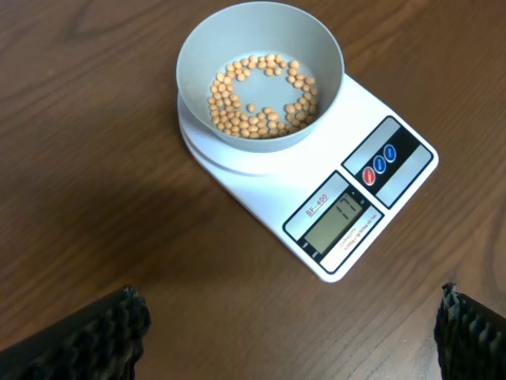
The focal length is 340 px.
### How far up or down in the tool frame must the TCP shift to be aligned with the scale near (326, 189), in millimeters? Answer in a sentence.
The up/down offset of the scale near (326, 189) from the tool axis, in the gripper's frame, is 51 mm down.

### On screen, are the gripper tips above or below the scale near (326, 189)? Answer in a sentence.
In the image, the gripper tips are below the scale near (326, 189).

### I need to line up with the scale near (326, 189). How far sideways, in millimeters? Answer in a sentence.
The side-to-side move that centers the gripper on the scale near (326, 189) is 26 mm right.

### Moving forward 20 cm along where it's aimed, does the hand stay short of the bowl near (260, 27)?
Yes.

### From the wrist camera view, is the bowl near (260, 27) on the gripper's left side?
Yes.

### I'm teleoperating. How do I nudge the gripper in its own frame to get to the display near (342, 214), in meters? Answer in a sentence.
The hand-frame displacement from the fingertips to the display near (342, 214) is 0.039 m right, 0.068 m down and 0.172 m forward.

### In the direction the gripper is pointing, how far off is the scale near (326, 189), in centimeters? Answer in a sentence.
The approach-axis offset between the TCP and the scale near (326, 189) is 18.3 cm.

